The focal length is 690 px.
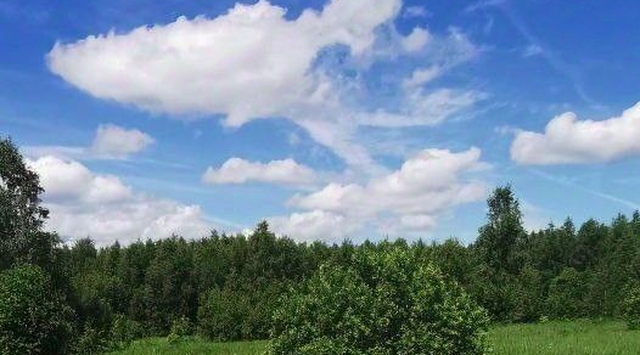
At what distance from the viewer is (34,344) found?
29370 millimetres

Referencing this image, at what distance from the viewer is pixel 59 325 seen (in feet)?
101

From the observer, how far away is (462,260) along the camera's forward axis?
70249 millimetres

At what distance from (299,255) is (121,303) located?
2048 cm

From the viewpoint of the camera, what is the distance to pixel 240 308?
62.9 m

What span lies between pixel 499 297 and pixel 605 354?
49052 millimetres

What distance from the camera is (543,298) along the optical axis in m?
71.7

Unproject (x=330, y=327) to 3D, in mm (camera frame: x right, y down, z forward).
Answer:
(209, 3475, 15512)

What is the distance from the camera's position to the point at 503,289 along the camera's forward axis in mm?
67340

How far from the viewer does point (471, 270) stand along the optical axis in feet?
229

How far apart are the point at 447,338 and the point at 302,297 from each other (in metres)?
3.45

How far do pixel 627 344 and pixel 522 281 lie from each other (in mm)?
50438

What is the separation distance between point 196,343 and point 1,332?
1387cm

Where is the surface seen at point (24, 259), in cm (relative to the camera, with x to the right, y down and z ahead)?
(-1943, 551, 4410)

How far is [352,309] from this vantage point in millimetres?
15391

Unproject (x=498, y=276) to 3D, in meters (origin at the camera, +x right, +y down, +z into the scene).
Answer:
(18.75, 10.78, 73.24)

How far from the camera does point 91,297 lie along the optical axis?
53.0 meters
